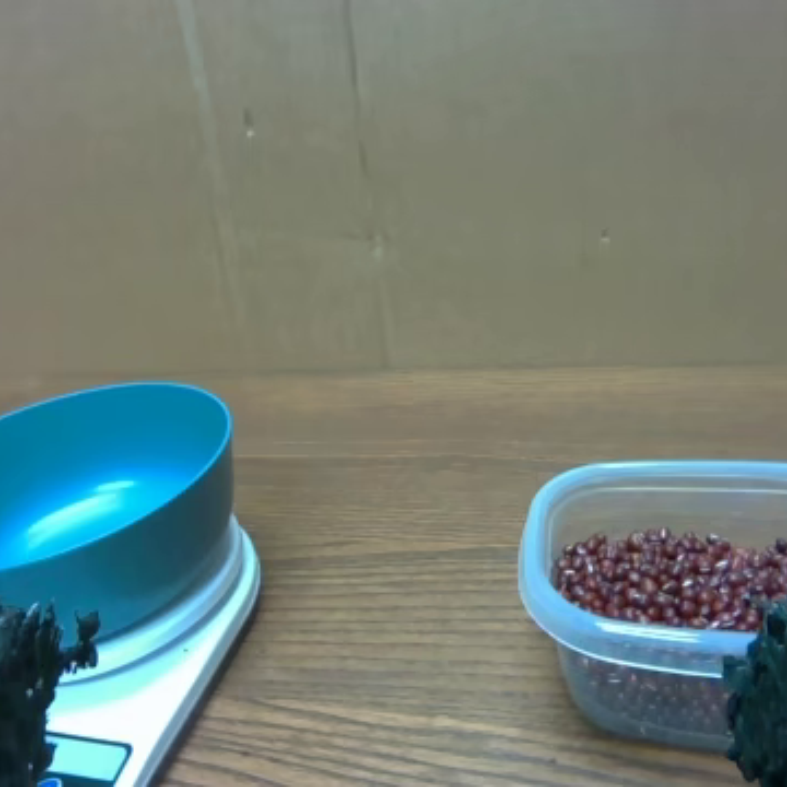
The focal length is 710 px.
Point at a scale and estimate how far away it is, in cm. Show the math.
Pixel: (123, 709)
Edge pixels: (113, 636), (205, 696)
Size in pixels = √((205 - 113)² + (696 - 636)²) = 110 px
True size ≈ 4.9 cm
Depth = focal length · true size / size in pixels = 710 · 4.9 / 110 = 31.6 cm
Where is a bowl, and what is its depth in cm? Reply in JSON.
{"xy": [60, 512], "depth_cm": 40.6}
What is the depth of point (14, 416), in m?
0.397
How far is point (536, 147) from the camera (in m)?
0.552
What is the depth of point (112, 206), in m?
0.653
